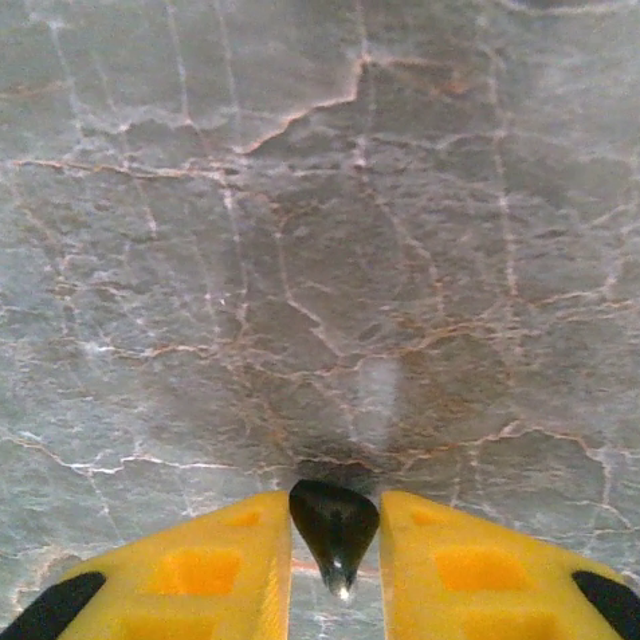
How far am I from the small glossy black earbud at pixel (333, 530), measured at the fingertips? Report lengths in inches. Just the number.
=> 0.2
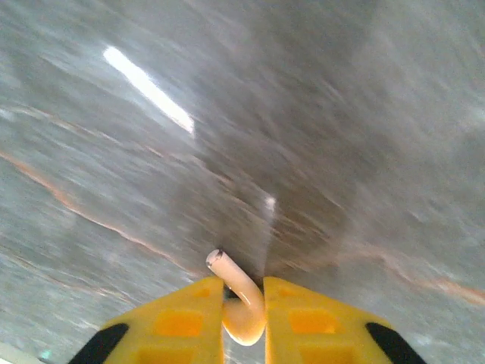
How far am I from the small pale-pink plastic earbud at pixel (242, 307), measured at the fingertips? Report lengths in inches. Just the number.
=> 0.2
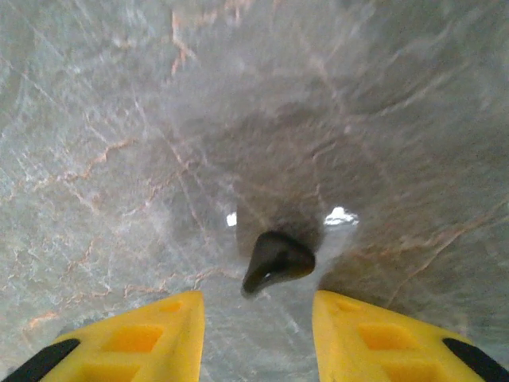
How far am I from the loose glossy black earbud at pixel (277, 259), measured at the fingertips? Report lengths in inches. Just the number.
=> 0.8
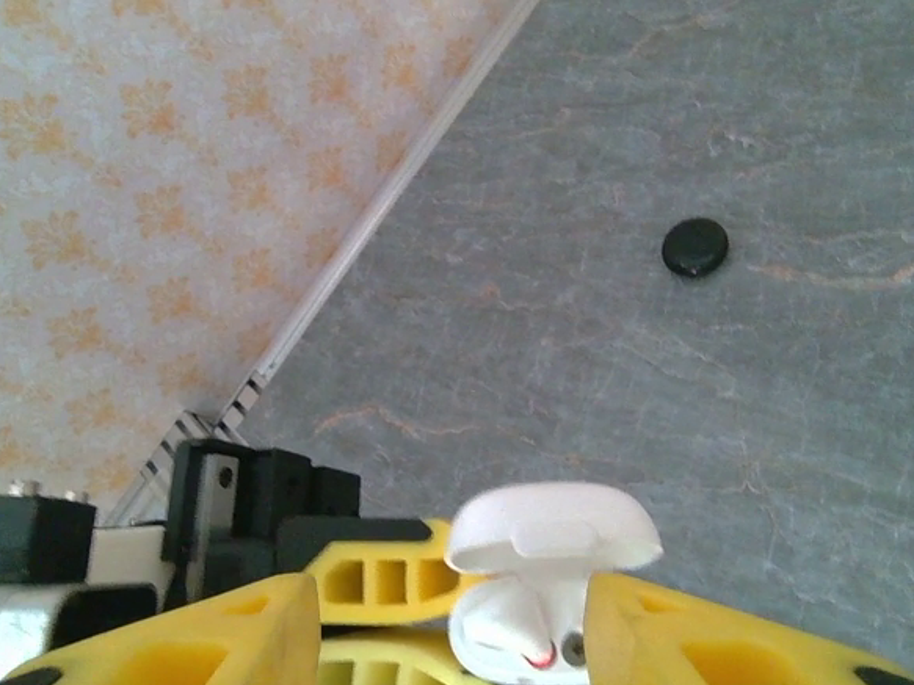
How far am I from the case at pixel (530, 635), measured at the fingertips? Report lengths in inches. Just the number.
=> 1.6
